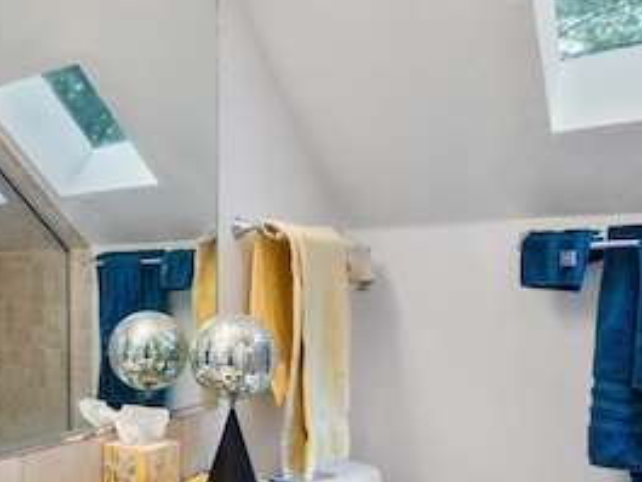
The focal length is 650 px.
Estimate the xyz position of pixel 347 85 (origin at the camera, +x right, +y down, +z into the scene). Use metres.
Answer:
(0.05, -0.42, 1.91)

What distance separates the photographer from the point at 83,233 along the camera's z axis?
1.29 metres

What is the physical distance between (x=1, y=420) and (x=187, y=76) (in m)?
0.93

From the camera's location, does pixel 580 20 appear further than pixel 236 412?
Yes

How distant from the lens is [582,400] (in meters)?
2.01

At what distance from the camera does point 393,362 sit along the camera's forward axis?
2228 millimetres

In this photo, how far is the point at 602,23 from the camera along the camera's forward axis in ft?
6.30

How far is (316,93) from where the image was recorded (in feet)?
6.40

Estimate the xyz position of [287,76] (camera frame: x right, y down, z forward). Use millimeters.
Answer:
(-120, -463, 1933)

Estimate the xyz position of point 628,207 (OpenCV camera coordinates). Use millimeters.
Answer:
(789, -76, 2001)

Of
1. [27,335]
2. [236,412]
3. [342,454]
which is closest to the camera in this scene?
[27,335]

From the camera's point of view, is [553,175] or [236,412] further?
[553,175]

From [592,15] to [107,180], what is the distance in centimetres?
131

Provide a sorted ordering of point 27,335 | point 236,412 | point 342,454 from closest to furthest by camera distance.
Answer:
point 27,335
point 236,412
point 342,454

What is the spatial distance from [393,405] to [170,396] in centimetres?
97

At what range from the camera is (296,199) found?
6.60ft

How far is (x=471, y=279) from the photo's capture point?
2.15 meters

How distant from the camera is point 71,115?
4.35 ft

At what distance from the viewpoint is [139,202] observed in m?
1.44

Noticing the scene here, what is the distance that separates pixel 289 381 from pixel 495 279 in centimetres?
78

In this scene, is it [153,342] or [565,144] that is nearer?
[153,342]

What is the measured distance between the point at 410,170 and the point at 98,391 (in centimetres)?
118

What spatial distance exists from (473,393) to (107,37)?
58.9 inches
